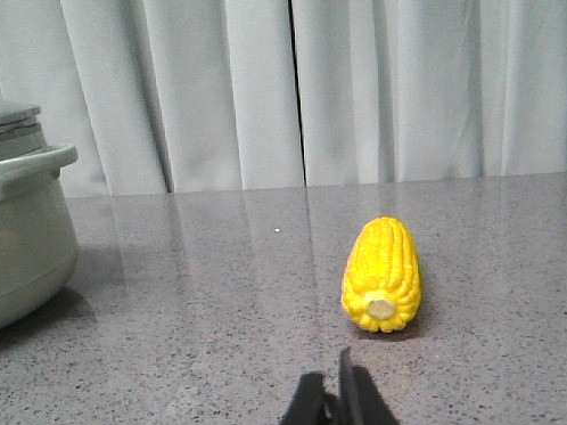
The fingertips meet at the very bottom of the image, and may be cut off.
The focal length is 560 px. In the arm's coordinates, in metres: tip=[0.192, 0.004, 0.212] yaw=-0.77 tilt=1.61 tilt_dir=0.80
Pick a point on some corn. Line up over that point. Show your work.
Corn: at (381, 275)
Where the gripper would land: below the picture
Error right in the picture ≈ 0.024 m
Error up in the picture ≈ 0.227 m
Picture right, in the arm's axes = (cos(yaw), sin(yaw)) = (cos(-0.77), sin(-0.77)) = (0.718, -0.696)
Picture up, in the arm's axes = (-sin(yaw), cos(yaw)) = (0.696, 0.718)
Move = error right × picture right + error up × picture up = 0.024 × (0.718, -0.696) + 0.227 × (0.696, 0.718) = (0.175, 0.146) m
Goal = tip + move = (0.192, 0.004) + (0.175, 0.146) = (0.367, 0.150) m
Length of the move = √(0.175² + 0.146²) = 0.228 m
Lined up to begin with (within 0.02 m)? 0.228 ≥ 0.02, so no
